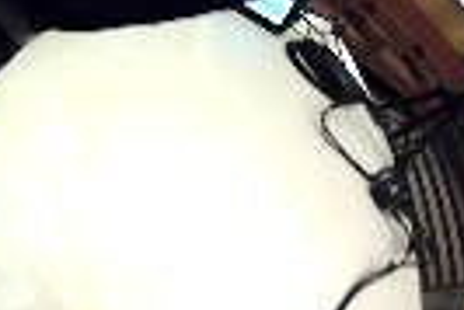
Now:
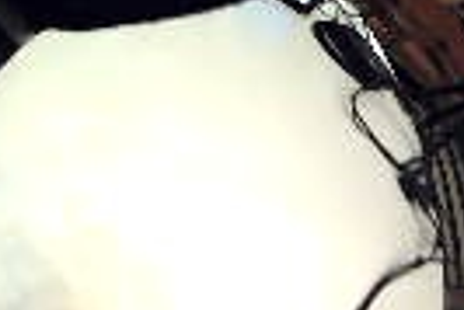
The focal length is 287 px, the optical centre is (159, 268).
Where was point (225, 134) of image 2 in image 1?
[201, 155]
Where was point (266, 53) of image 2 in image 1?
[241, 76]
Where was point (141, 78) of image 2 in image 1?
[123, 104]
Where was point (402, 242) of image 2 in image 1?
[375, 248]
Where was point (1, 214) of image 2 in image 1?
out of view
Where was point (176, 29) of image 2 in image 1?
[155, 55]
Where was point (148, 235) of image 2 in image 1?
[133, 251]
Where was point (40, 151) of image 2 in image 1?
[31, 175]
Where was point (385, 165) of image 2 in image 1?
[356, 177]
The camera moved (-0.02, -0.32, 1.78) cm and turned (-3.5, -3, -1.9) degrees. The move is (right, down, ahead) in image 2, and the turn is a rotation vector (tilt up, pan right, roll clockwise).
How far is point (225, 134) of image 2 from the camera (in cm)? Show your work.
Match in image 1: (201, 155)
Lens distortion: too large to triangulate
Depth: about 23.0 cm
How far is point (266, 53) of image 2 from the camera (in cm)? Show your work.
Match in image 1: (241, 76)
Lens distortion: too large to triangulate
Depth: about 25.7 cm
